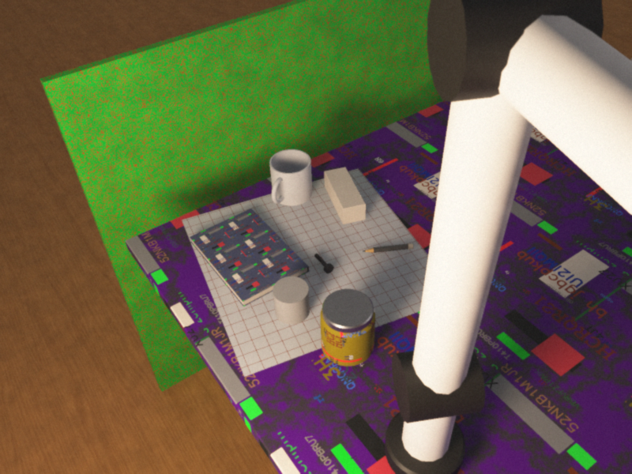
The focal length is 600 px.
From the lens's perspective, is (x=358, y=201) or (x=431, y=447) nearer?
(x=431, y=447)

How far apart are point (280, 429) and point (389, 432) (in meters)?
0.17

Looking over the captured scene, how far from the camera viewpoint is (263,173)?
1655 mm

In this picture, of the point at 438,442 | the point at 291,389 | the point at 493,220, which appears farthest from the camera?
the point at 291,389

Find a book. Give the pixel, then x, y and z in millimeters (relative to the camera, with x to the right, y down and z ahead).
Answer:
(248, 255), at (-130, 36, 1152)

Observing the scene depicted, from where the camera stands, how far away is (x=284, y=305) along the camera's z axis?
39.85 inches

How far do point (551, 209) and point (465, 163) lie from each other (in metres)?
0.85

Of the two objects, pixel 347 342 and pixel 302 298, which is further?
pixel 302 298

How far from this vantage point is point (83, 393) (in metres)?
1.94

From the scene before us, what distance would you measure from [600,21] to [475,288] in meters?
0.27

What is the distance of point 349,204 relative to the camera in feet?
3.97

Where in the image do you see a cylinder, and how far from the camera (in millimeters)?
[291, 300], 1011 millimeters

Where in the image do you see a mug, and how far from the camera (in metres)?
[291, 183], 1.236 metres

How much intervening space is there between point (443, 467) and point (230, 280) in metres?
0.50

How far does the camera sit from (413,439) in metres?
0.80

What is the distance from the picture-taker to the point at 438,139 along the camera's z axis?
1441 mm

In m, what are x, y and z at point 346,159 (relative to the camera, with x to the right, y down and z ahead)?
(0.071, -0.182, 1.395)

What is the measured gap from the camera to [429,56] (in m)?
0.46

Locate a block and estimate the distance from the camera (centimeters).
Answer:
[344, 195], 123.0 centimeters

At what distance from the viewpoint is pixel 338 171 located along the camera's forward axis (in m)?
1.29

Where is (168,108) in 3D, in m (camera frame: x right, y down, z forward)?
(-0.337, -0.294, 1.368)
